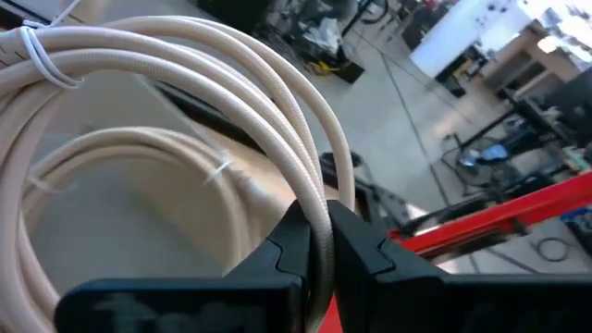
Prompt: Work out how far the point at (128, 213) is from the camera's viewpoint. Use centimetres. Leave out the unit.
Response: 21.1

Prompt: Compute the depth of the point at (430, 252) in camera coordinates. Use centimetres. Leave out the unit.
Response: 20.7

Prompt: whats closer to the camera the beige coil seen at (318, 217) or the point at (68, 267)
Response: beige coil seen at (318, 217)

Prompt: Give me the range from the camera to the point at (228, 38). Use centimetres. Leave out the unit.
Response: 10.7

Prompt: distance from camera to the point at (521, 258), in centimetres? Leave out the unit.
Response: 291.5

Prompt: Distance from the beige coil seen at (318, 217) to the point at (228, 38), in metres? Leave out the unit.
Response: 0.071

